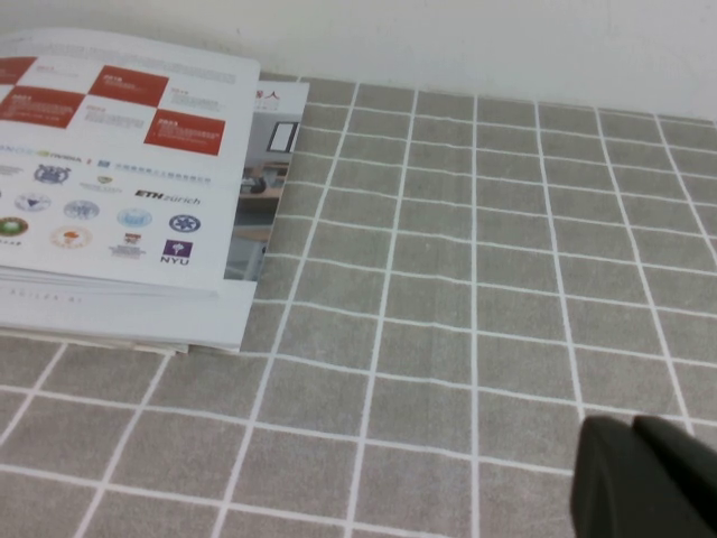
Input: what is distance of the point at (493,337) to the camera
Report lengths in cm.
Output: Looks like 34.3 cm.
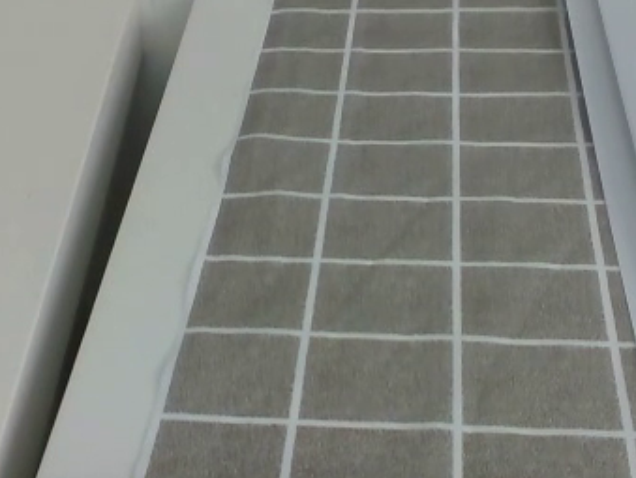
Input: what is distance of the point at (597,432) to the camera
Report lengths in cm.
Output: Looks like 34.4 cm.
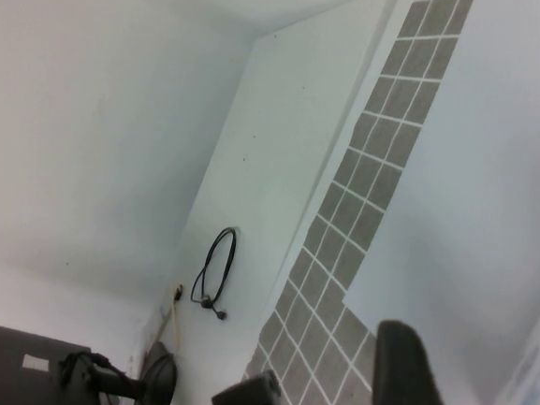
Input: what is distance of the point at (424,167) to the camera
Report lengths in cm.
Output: Looks like 41.5 cm.
